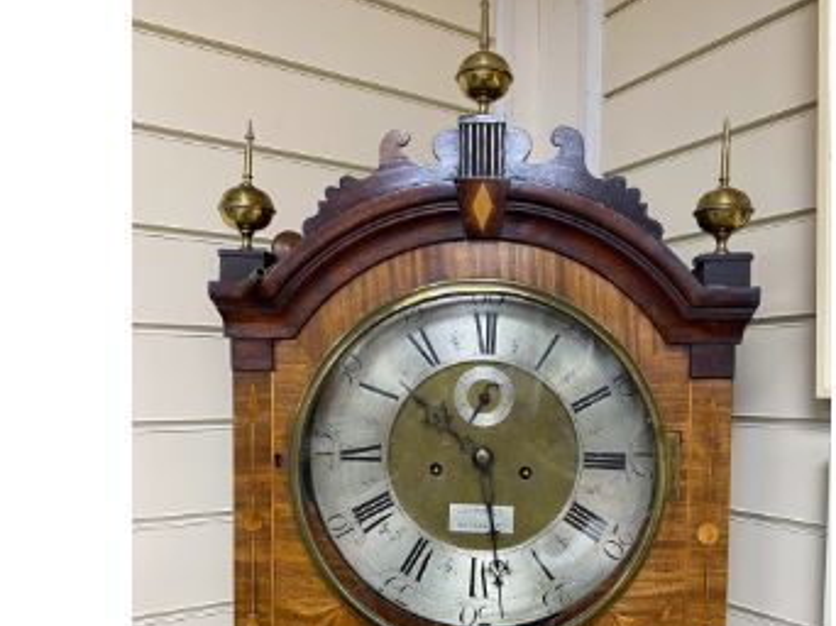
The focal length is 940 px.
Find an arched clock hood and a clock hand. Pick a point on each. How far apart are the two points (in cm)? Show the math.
Arched clock hood: at (465, 213), depth ≈ 79.8 cm
Clock hand: at (492, 524), depth ≈ 81.7 cm
Difference across the image ≈ 26.7 cm
Depth difference = 81.7 − 79.8 = 1.9 cm
Straight-line distance = √(difference across the image² + depth difference²) = √(26.7² + 1.9²) = 26.8 cm
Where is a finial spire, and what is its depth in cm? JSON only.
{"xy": [724, 201], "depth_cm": 79.8}
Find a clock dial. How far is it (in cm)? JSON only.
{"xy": [477, 470], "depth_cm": 81.4}
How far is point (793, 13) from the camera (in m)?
0.95
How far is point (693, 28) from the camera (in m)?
1.06
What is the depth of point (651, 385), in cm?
80.7
